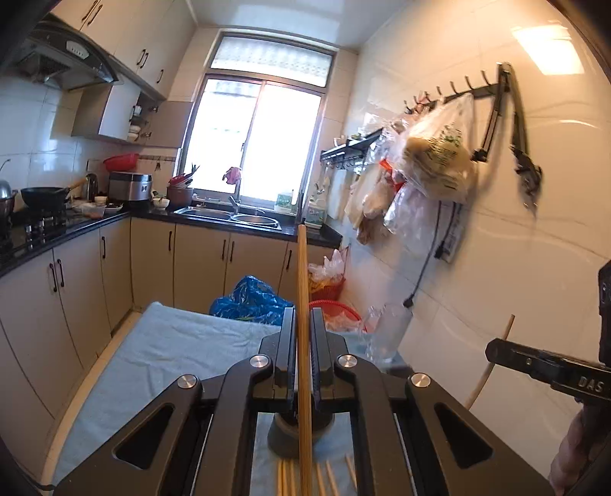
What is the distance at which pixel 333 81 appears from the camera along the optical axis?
1.707m

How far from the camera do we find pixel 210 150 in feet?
5.965

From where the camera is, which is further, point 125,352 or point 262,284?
point 262,284

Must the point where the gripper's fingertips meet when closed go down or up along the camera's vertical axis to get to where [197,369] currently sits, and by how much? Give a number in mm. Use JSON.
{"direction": "down", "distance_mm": 196}

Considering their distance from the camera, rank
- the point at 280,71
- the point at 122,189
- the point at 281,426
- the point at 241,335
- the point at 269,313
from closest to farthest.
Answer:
the point at 281,426
the point at 241,335
the point at 269,313
the point at 122,189
the point at 280,71

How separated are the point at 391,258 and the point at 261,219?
3.558 ft

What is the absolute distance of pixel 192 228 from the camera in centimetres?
135.4

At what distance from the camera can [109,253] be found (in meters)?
1.036

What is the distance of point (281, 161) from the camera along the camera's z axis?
195.2 centimetres

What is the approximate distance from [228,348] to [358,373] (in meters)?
0.492

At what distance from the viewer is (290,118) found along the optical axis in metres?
1.851

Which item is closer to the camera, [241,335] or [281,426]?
[281,426]

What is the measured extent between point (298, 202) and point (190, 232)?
3.228 ft

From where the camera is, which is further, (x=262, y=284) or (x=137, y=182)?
(x=137, y=182)

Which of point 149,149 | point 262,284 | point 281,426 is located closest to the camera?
point 281,426

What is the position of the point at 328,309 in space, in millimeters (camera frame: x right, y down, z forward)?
(115, 257, 1071)

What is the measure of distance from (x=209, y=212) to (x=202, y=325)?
1286 mm

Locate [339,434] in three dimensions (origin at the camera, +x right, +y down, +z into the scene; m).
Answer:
(0.064, 0.320, 0.321)

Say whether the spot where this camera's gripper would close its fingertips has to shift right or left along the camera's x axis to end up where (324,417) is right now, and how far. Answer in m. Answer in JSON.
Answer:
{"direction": "right", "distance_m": 0.029}

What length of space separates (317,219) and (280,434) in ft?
5.678

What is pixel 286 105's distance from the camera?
71.29 inches

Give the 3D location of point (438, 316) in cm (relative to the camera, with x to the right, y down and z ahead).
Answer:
(42.1, 19.6, 62.6)

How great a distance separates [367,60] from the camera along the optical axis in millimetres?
1414

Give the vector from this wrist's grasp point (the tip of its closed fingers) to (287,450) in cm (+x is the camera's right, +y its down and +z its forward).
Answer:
(-2.3, 24.8, 11.8)

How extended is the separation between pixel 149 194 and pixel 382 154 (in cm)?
154.3

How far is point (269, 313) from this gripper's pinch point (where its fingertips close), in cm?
69.7

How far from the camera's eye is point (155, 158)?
1614 mm
